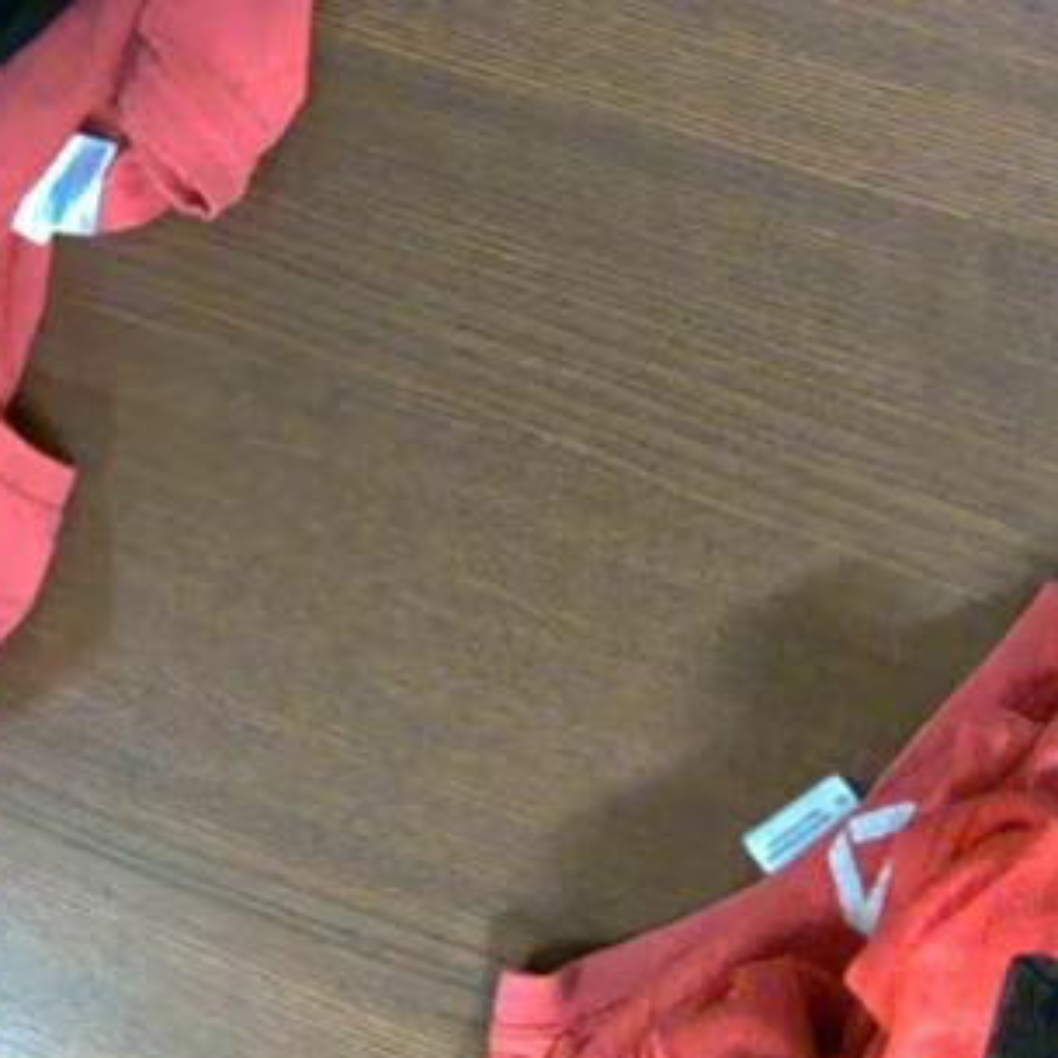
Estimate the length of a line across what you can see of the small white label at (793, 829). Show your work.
Actual span ≈ 3.4 cm
Opposite edges: (752, 859), (852, 789)
Span in pixels = √((852 - 752)² + (859 - 789)²) = 122 px
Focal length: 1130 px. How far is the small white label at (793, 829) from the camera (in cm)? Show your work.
Distance from the camera = focal length × actual span / span in pixels = 1130 × 3.4 / 122 = 31.5 cm
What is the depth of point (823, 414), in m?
0.33
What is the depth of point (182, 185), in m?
0.34
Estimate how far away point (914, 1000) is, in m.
0.25
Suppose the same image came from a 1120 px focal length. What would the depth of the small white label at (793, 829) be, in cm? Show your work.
Distance from the camera = focal length × actual span / span in pixels = 1120 × 3.4 / 122 = 31.2 cm
